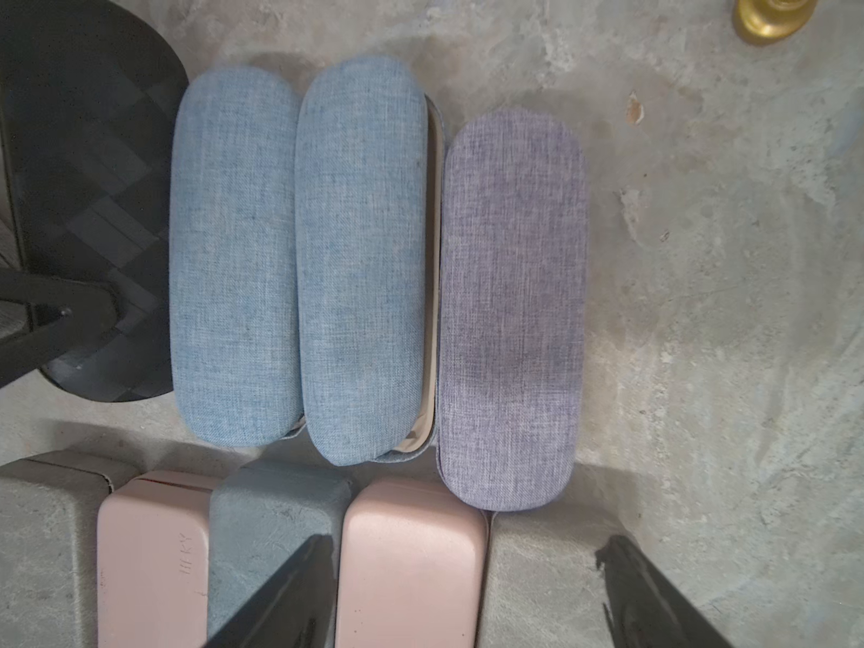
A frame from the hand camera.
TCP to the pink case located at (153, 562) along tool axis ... 0.056 m
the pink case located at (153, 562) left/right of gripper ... left
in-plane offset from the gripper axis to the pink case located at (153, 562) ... 0.163 m to the left, 0.092 m down
